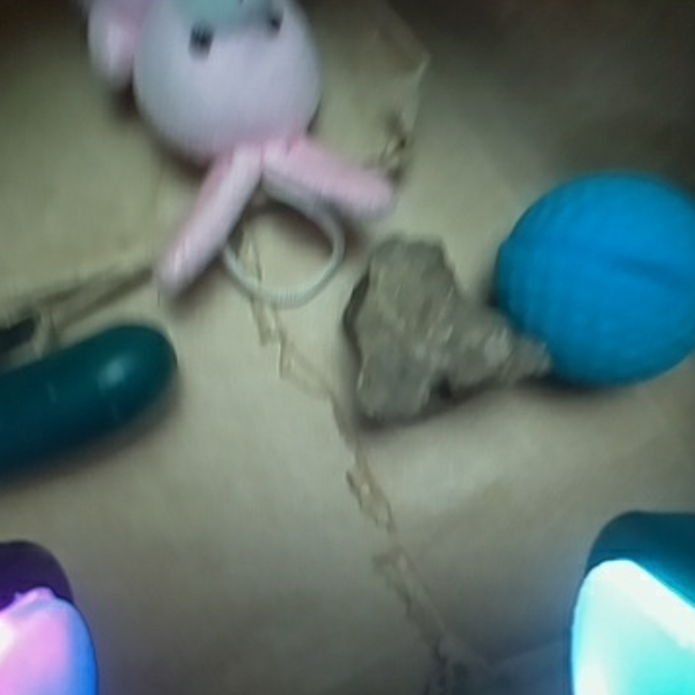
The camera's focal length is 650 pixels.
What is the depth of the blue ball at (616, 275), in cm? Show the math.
Real span ≈ 3.8 cm
Edge pixels: (549, 192), (683, 359)
Apparent span = √((683 − 549)² + (359 − 192)²) = 214 px
Distance = focal length × real span ÷ apparent span = 650 × 3.8 ÷ 214 = 11.5 cm
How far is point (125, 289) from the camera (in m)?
0.142
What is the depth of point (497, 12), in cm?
14.3
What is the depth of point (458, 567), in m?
0.133
